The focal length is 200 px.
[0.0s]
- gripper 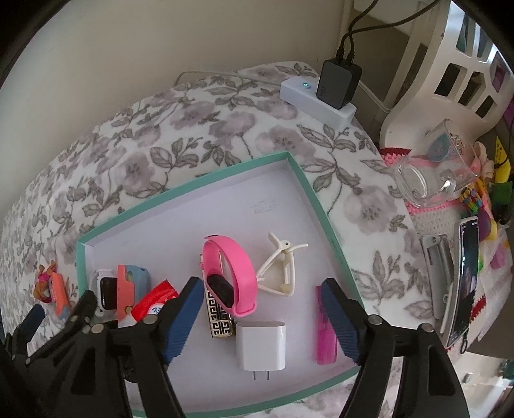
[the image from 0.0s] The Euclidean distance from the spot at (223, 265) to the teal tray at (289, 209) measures ninety millimetres.
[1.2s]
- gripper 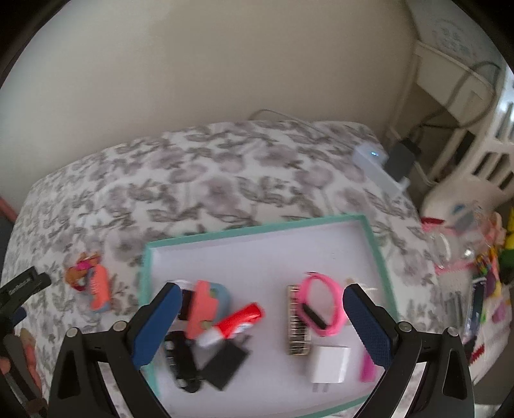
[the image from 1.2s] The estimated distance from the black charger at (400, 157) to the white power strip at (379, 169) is forty-nine millimetres.
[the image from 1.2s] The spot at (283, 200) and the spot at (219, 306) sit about one hundred seventy-four millimetres from each other.
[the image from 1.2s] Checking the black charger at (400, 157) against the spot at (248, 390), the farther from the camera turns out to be the black charger at (400, 157).
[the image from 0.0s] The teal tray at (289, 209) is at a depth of two hundred ten millimetres.
